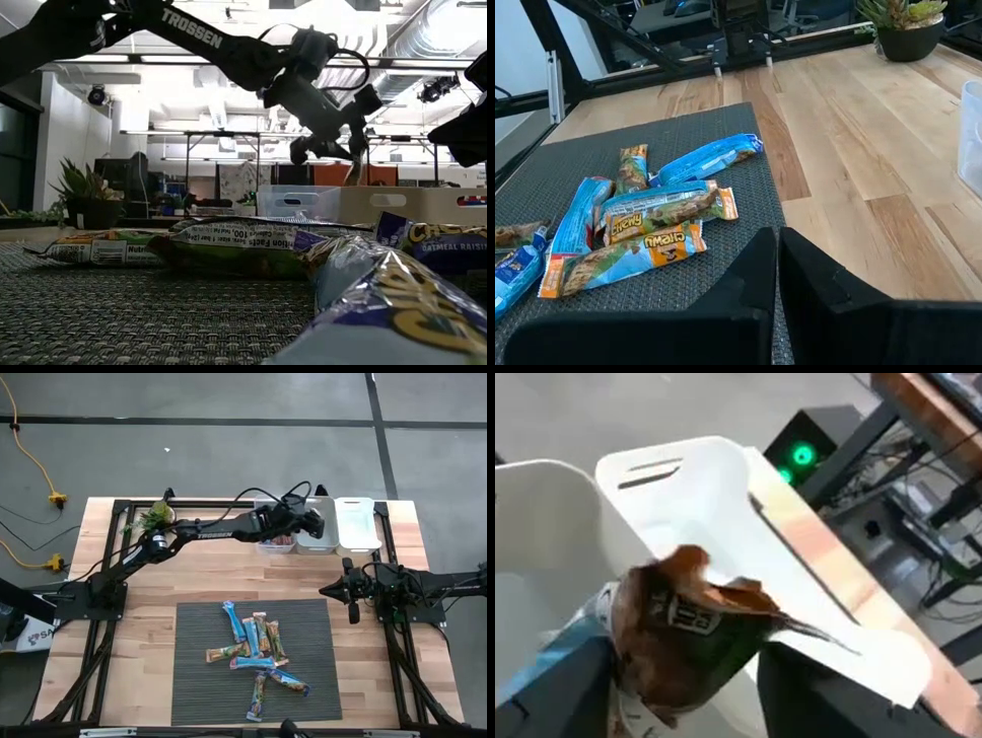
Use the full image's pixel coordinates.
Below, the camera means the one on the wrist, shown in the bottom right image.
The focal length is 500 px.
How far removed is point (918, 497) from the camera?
2435mm

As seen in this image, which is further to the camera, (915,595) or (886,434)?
(915,595)

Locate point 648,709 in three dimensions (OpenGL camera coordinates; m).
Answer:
(-0.018, -0.031, -0.096)

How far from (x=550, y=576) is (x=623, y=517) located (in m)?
0.065

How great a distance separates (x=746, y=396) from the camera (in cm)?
275.6

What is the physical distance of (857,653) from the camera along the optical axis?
31.0 centimetres

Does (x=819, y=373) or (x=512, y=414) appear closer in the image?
(x=512, y=414)

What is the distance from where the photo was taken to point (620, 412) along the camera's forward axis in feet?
6.497

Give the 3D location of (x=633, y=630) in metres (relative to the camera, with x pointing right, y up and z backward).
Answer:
(-0.020, -0.014, -0.091)

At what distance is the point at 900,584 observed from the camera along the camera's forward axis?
7.011 feet

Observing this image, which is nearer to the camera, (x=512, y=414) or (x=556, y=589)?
(x=556, y=589)

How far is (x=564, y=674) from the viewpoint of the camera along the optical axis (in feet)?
0.262

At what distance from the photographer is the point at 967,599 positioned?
7.654 feet

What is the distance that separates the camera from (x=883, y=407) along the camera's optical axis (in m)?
1.301

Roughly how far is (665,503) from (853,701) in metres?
0.261

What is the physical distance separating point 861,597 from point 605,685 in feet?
1.348

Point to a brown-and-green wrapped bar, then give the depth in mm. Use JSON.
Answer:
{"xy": [683, 636], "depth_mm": 91}

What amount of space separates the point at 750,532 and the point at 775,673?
25.4 centimetres
